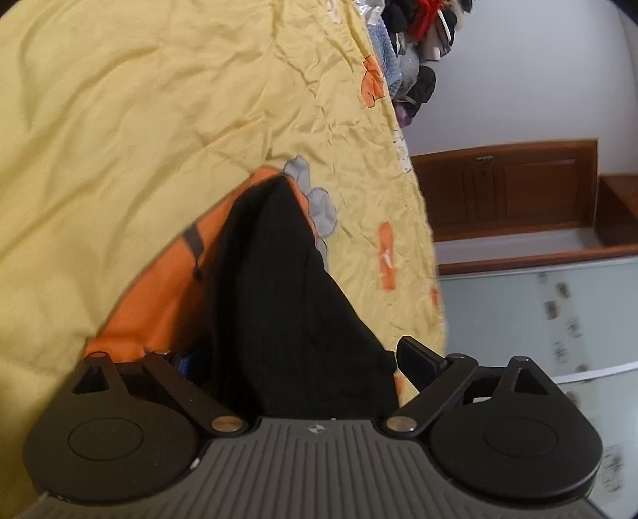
### How far away does the yellow bedspread at (139, 119) sit from the point where this was shot?
0.105m

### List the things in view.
A yellow bedspread, a black cloth, a pile of clothes, brown wooden cabinet doors, pale patterned panels, a white wall and the gripper.

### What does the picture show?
A dark gripper is over a yellow patterned bedspread with a black cloth on it, in a room with brown wooden cabinet doors and pale panels.

